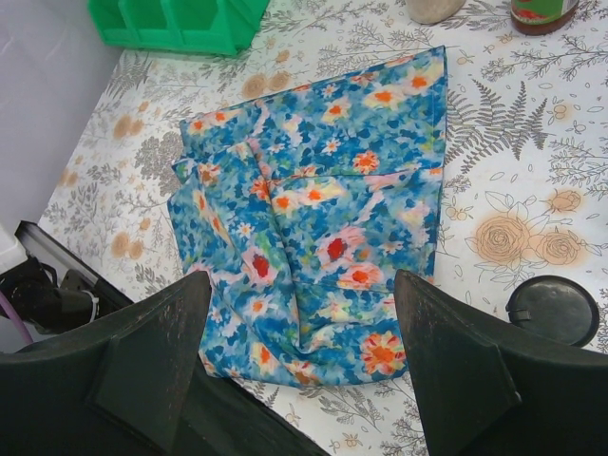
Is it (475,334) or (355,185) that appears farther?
(355,185)

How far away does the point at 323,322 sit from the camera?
358 millimetres

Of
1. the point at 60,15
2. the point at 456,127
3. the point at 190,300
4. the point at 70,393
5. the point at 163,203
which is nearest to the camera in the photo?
the point at 70,393

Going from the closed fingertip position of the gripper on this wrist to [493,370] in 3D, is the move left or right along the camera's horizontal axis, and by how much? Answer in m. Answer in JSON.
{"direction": "right", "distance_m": 0.039}

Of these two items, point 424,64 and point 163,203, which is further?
point 163,203

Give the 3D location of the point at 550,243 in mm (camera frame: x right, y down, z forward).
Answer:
(196, 9, 295)

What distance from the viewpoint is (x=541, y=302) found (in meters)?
0.199

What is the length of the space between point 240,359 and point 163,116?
412 mm

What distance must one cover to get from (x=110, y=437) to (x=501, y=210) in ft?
1.069

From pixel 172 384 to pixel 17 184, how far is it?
0.760 meters

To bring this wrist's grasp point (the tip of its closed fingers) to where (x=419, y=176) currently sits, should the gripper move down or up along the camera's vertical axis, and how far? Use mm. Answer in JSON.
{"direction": "up", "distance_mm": 72}

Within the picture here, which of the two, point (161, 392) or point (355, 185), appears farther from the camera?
point (355, 185)

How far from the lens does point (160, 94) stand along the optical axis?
611 mm

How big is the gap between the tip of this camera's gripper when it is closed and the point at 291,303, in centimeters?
20.5

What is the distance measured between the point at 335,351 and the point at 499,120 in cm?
25.8

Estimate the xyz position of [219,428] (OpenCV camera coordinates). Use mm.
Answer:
(-89, 208, 392)

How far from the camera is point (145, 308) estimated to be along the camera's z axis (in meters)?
0.100

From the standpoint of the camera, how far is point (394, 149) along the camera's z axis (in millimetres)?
376

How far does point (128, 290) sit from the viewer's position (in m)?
0.518

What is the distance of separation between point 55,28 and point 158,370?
2.579 ft

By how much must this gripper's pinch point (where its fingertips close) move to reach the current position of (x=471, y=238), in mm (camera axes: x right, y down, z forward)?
(147, -13, 175)

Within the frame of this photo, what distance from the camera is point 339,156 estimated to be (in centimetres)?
39.8

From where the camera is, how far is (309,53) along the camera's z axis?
0.474 m

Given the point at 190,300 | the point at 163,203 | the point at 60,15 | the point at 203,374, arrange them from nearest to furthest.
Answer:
the point at 190,300, the point at 203,374, the point at 163,203, the point at 60,15

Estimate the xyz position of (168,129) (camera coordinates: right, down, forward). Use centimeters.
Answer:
(-20.9, -15.8, 57.3)

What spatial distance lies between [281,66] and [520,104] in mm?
294

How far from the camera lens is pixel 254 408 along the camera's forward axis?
38.1cm
